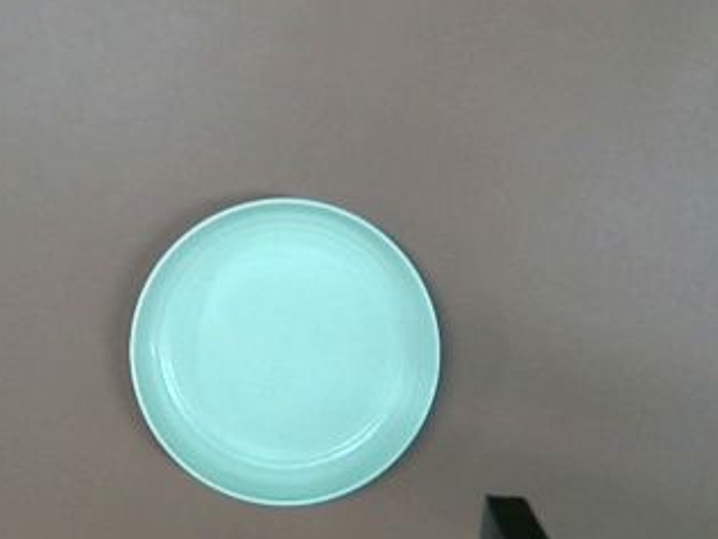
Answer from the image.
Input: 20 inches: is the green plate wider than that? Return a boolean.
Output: false
